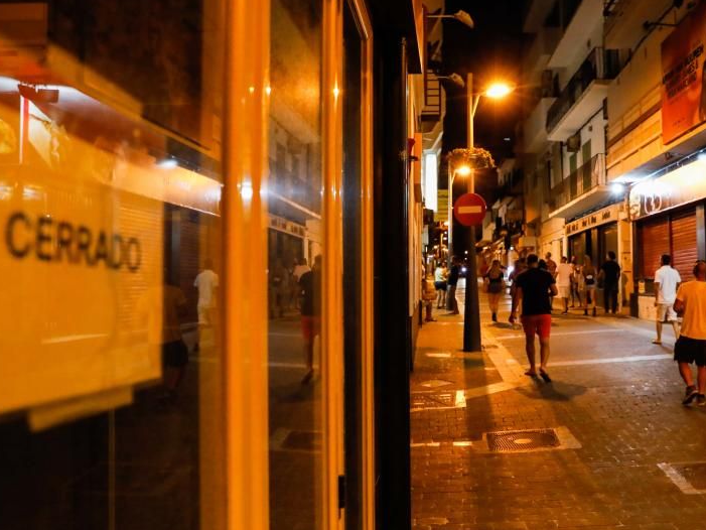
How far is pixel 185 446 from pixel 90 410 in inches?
24.5

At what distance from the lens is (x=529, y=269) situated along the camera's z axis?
9.67 m

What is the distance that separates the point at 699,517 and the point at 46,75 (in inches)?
194

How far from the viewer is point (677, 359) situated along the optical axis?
772 cm

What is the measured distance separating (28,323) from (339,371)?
3.32 ft

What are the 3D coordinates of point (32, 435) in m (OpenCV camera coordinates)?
(-1.15, 0.61, 2.40)

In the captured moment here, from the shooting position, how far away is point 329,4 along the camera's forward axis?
6.73ft

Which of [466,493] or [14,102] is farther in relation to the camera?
[466,493]

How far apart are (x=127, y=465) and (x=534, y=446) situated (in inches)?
183

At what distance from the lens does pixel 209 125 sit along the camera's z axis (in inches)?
50.3

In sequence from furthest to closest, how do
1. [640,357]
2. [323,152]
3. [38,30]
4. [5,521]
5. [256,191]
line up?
[640,357] → [5,521] → [323,152] → [38,30] → [256,191]

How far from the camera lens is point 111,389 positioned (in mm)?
1908

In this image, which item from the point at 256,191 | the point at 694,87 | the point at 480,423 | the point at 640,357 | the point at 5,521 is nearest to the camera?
the point at 256,191

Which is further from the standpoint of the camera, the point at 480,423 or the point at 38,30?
the point at 480,423

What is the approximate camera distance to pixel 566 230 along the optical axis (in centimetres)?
3130

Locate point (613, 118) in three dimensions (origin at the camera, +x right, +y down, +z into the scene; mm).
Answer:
(8944, -5024, 21192)

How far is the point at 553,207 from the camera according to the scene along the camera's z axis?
33059 millimetres

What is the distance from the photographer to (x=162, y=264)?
157cm

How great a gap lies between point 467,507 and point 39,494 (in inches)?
120

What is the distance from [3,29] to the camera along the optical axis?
1308 mm

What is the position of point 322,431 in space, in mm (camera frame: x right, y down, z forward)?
(-92, 522, 2025)

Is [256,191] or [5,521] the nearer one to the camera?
[256,191]

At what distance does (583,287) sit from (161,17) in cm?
2138
